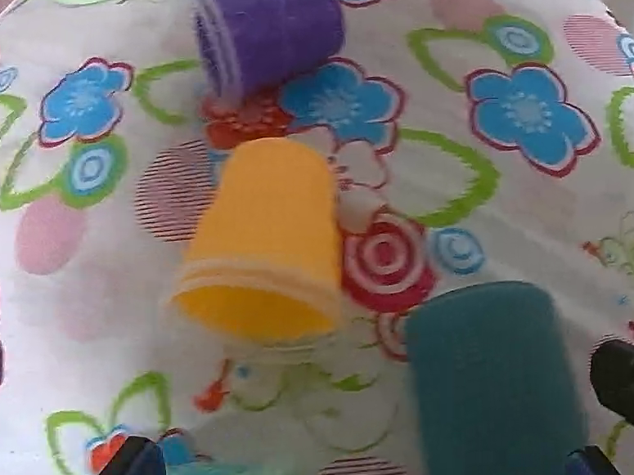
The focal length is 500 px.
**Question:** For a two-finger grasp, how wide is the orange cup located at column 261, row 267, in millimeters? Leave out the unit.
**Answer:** 58

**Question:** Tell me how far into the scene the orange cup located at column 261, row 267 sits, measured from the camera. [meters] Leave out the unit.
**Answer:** 0.171

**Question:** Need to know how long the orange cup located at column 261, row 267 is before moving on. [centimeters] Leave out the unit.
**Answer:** 9.2

